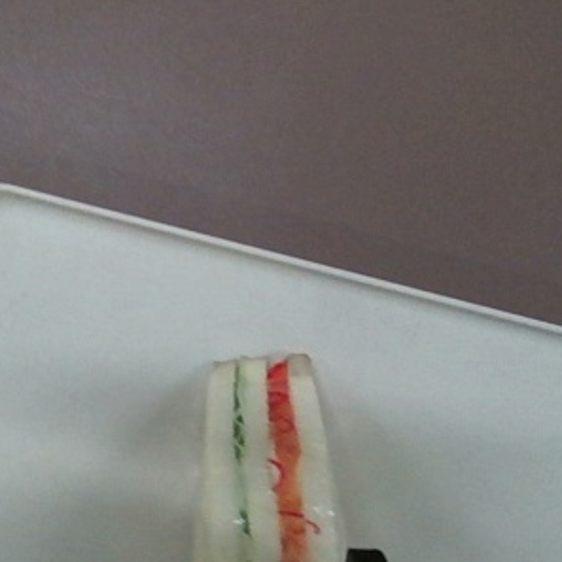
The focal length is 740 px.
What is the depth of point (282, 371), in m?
0.34
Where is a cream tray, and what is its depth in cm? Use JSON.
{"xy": [53, 409], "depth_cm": 35.3}
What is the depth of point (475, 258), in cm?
34.5
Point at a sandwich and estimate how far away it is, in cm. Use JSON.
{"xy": [267, 528], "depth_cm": 28.4}
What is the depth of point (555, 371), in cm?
34.9
